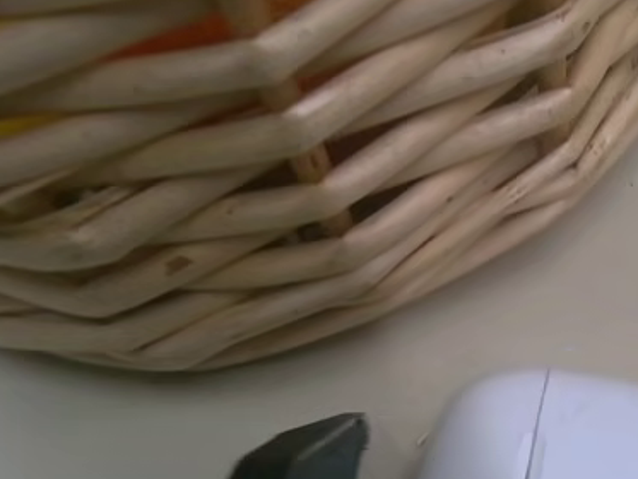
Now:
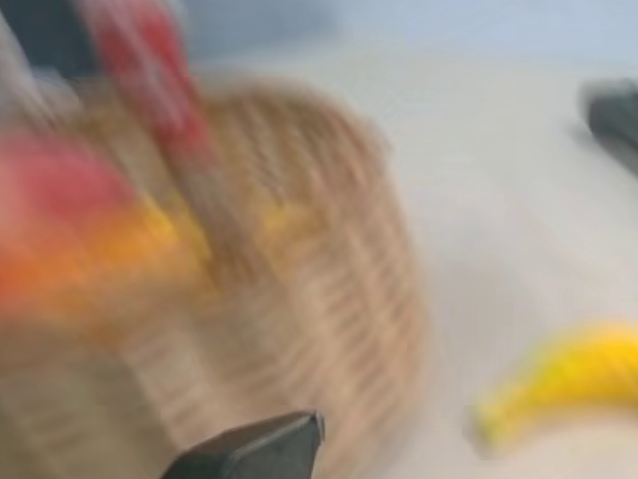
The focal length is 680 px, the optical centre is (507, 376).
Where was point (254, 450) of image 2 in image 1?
on the gripper
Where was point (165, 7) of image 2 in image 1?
out of view
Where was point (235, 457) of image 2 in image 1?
on the gripper
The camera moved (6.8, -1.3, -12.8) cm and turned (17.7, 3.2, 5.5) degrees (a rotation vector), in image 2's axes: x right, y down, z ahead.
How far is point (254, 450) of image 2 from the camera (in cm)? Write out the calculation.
Match in image 1: it moves with the camera, so can't triangulate
Depth: about 7.7 cm
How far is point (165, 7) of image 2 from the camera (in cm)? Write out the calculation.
Match in image 1: out of view, so can't triangulate
Depth: about 17.0 cm
